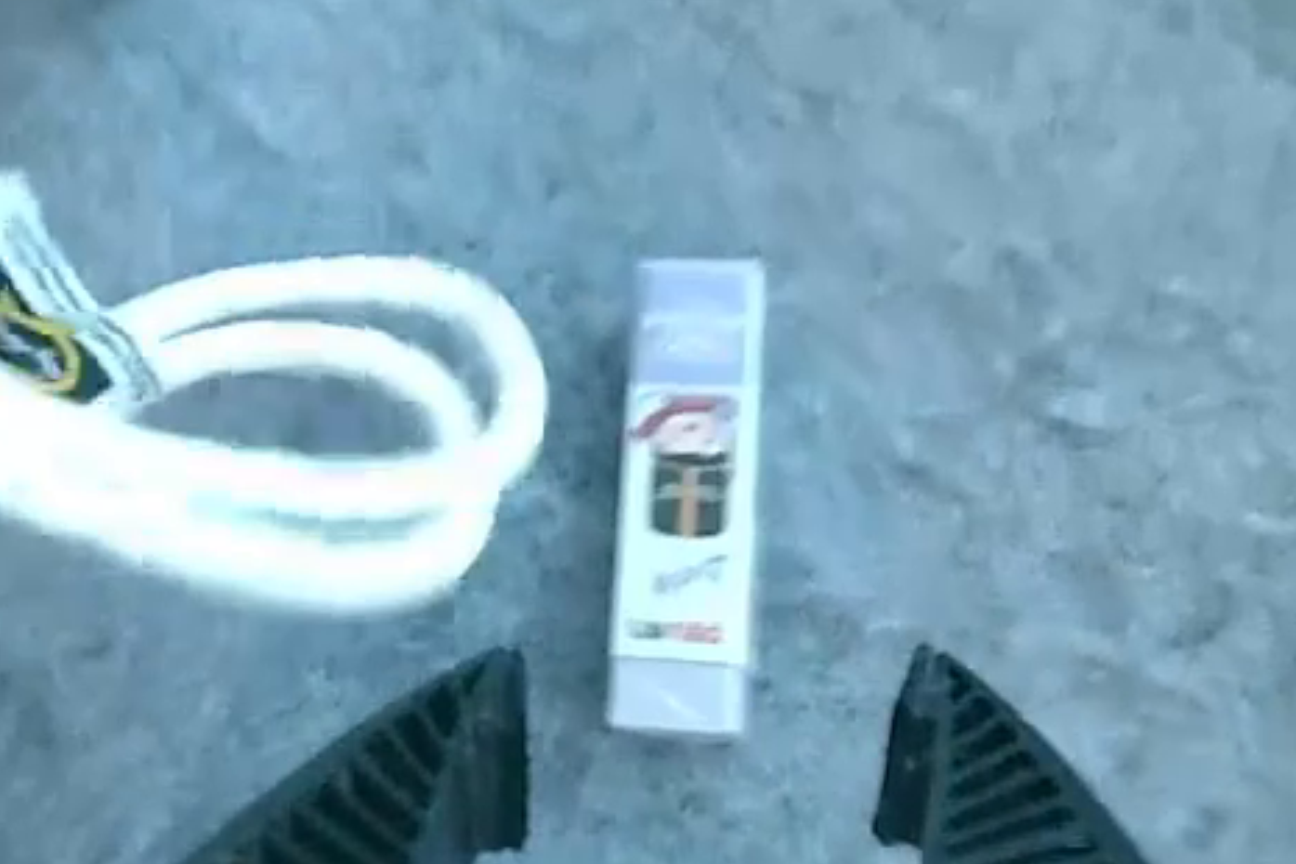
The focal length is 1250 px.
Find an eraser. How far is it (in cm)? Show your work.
Pixel: (684, 578)
Endpoints: (679, 733), (696, 260)
Span in the image = √((696 - 679)² + (733 - 260)²) = 473 px
Real span ≈ 6.1 cm
Distance from the camera = focal length · real span / span in the image = 1250 · 6.1 / 473 = 16.1 cm
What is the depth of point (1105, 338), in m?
0.180
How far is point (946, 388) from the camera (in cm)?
17.8
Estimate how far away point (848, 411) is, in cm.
17.7
